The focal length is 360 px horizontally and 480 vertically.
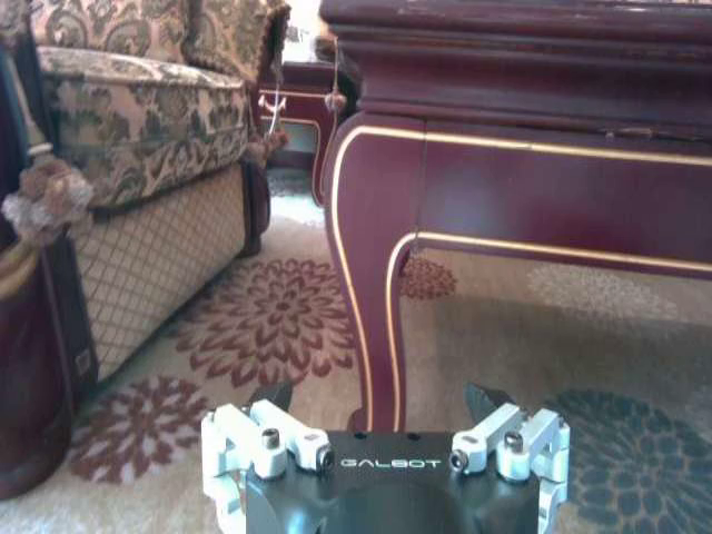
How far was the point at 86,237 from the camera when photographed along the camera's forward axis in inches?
22.08

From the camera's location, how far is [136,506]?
50.4 cm

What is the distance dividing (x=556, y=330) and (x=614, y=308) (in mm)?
284

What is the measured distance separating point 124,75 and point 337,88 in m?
1.09

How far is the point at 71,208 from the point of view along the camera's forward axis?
44.8 centimetres

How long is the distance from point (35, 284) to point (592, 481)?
0.85 meters

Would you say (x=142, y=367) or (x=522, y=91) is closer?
(x=522, y=91)

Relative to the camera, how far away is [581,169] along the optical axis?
417 mm

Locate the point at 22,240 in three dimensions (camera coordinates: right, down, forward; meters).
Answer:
(-0.424, -0.027, 0.449)

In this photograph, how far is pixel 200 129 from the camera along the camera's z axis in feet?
2.44

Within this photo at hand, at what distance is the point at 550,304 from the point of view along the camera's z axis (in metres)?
1.10

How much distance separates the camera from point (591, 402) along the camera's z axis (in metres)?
0.74

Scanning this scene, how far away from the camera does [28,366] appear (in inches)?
18.69

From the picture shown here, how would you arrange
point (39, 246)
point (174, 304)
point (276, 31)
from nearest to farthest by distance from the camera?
point (39, 246), point (174, 304), point (276, 31)

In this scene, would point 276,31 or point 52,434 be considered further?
point 276,31

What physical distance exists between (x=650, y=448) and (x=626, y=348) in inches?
12.70

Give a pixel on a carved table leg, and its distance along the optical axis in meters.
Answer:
(373, 278), 0.475 meters

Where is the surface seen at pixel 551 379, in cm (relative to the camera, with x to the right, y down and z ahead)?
(42.0, 18.2, 79.6)
